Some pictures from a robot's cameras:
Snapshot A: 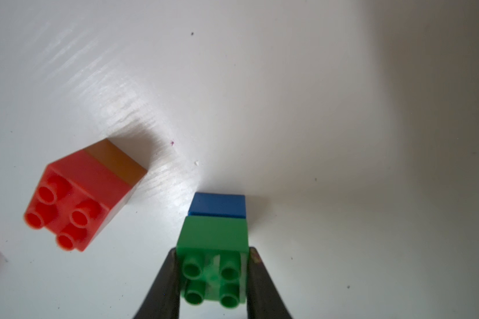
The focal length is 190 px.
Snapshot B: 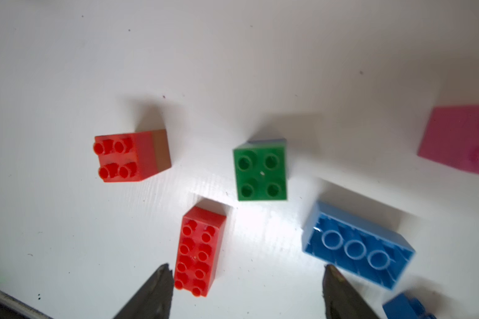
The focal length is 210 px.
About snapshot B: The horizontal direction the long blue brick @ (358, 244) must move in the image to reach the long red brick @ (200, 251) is left.
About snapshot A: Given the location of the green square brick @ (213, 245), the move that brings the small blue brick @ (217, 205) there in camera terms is 0.1 inches to the left, 0.4 inches down and 0.9 inches back.
